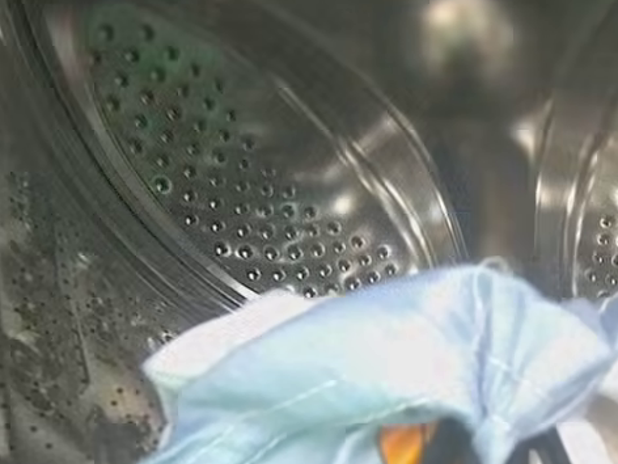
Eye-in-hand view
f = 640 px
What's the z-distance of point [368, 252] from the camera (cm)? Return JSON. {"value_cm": 44.3}
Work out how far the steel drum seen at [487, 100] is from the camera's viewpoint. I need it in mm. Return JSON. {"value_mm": 394}
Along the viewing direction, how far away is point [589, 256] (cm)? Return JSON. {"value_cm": 41.1}
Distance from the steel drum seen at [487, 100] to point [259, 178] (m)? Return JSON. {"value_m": 0.154}
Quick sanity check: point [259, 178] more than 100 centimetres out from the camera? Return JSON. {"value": false}
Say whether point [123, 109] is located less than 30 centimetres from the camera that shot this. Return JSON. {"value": false}
